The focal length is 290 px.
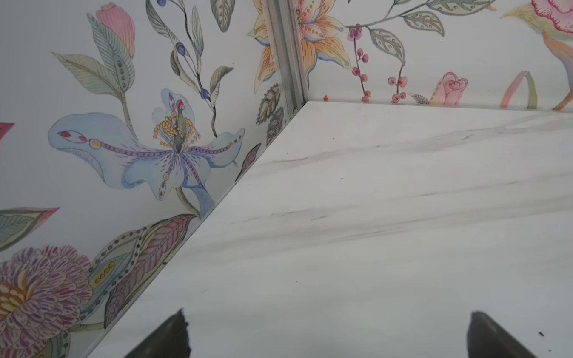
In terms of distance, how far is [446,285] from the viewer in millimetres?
211

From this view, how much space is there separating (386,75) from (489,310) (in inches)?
15.30

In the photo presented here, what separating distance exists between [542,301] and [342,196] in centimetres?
18.8

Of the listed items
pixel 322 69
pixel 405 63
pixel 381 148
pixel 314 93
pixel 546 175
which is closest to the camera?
pixel 546 175

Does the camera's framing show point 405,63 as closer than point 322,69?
Yes

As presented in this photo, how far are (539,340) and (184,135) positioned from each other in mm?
383

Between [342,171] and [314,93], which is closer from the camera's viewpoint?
[342,171]

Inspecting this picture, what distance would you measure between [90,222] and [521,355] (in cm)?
33.0

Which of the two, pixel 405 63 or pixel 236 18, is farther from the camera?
pixel 405 63

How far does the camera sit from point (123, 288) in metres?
0.33

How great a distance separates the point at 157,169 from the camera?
1.138 feet

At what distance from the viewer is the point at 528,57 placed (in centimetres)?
36.3

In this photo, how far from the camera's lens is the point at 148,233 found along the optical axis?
1.142 ft

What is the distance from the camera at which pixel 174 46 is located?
34.2 centimetres

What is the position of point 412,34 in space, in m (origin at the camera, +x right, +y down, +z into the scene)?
(0.200, -0.214, 0.420)

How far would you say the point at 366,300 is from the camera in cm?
21.9

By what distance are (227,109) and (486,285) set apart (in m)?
0.37

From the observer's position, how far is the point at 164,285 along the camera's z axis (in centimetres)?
27.7

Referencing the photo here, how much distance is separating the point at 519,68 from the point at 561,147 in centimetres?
14.7

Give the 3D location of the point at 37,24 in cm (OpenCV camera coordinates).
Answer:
(-18.5, -11.0, 24.3)

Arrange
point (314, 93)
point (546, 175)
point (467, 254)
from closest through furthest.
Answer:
point (467, 254), point (546, 175), point (314, 93)

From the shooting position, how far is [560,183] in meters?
0.26

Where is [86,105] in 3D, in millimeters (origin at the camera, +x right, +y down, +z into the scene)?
(-172, -62, 279)
